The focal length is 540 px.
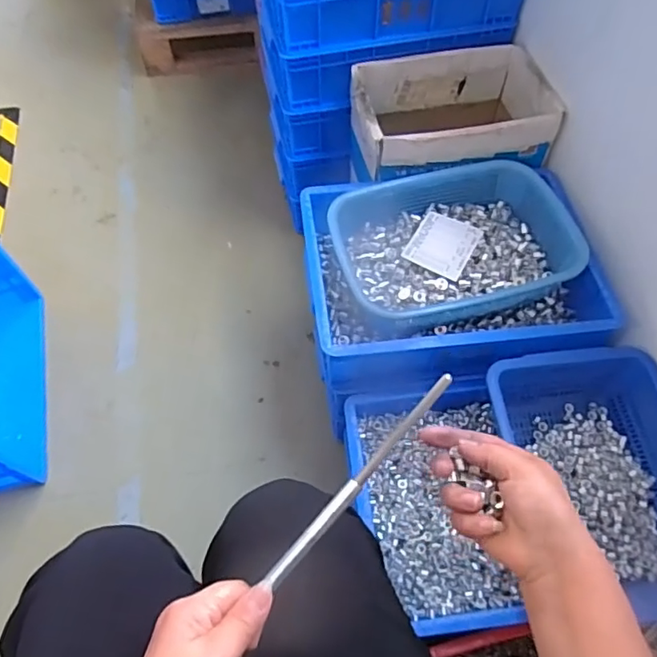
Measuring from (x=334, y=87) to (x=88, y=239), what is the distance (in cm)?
65.4

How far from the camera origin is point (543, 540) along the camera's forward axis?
0.39 m

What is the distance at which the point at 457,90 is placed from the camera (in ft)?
3.18

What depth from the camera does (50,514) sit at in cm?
87.3

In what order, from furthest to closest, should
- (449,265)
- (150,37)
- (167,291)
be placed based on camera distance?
1. (150,37)
2. (167,291)
3. (449,265)

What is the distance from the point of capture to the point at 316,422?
3.173 feet

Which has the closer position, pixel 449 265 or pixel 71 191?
pixel 449 265

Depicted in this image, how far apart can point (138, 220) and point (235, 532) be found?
956 mm

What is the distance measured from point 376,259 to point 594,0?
47.4 cm

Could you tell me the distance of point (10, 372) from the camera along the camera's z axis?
1036mm

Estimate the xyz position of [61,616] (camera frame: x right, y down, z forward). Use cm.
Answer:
(-20.8, 22.5, 42.3)

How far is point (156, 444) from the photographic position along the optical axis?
959mm

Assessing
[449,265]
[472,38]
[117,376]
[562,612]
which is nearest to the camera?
[562,612]

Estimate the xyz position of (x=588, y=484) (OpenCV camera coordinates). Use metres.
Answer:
(0.338, 0.202, 0.706)

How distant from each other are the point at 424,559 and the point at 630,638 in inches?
13.95

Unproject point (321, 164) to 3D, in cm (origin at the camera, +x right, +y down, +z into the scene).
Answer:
(-1.3, -32.1, 106.5)

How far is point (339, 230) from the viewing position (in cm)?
78.5

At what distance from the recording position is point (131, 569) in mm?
442

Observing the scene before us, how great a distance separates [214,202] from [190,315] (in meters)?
0.30

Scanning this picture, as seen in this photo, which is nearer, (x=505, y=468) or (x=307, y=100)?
(x=505, y=468)

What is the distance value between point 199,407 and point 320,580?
56.8 cm

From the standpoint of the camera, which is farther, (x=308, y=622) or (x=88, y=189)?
(x=88, y=189)

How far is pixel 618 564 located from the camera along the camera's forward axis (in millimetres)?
680
